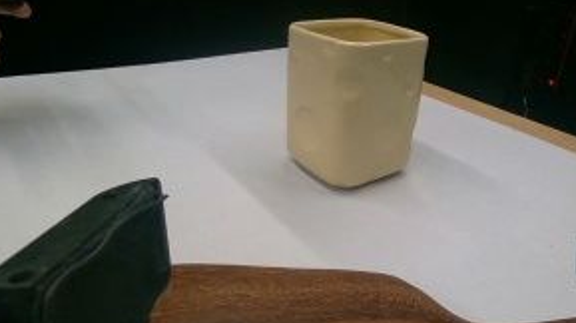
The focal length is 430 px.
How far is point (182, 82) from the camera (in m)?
0.523
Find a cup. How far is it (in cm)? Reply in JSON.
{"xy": [357, 58], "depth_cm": 27.3}
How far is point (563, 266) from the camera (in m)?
0.263
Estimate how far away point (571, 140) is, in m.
0.490
